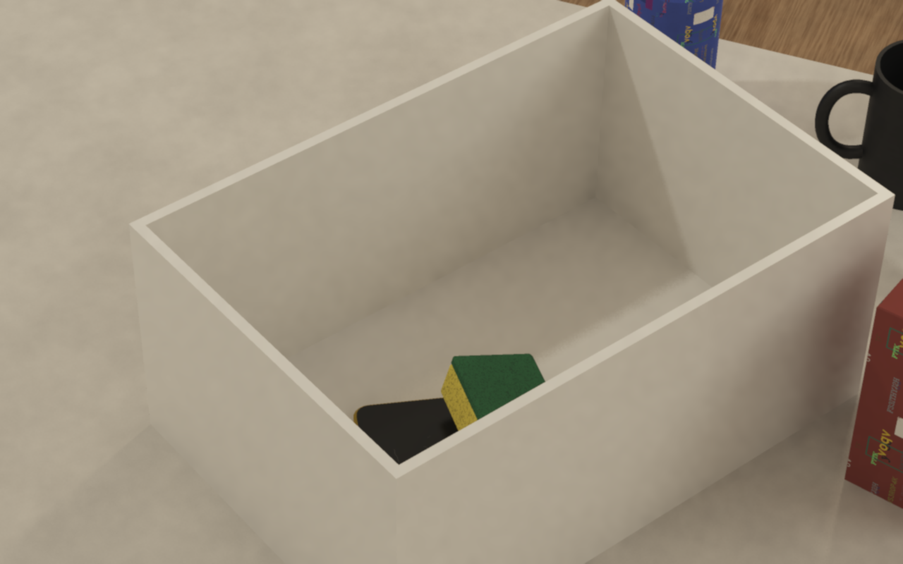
- point (x=417, y=389) depth estimate: 1.50 m
- the mug @ (x=879, y=124) observed depth: 1.61 m
- estimated depth of point (x=194, y=412): 1.41 m
- camera-to-point (x=267, y=150) distance: 1.68 m
- camera-to-point (x=494, y=517) distance: 1.30 m
- point (x=628, y=230) z-depth: 1.62 m
- lens-to-point (x=546, y=342) distance: 1.53 m
- lens-to-point (x=95, y=165) distance: 1.67 m
